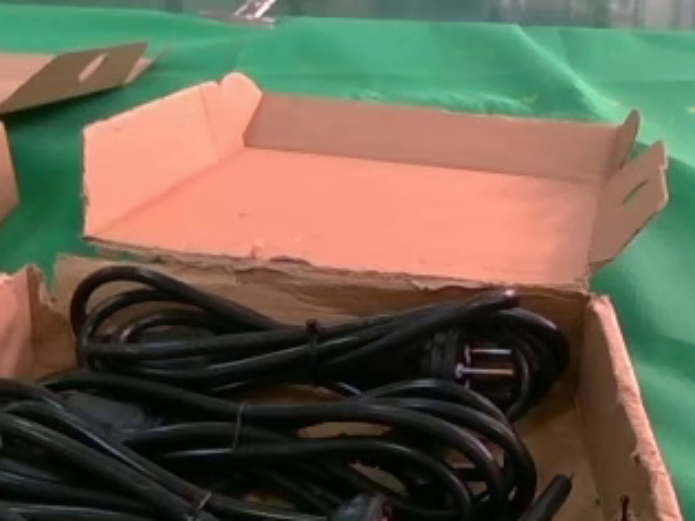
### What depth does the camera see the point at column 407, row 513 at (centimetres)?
About 28.7 centimetres.

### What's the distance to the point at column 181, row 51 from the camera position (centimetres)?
About 68.7 centimetres.

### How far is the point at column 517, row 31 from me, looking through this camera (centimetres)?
About 69.4 centimetres.

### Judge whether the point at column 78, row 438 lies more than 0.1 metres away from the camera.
Yep.

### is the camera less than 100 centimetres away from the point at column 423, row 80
Yep.

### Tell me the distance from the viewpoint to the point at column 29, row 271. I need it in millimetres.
About 369 millimetres.

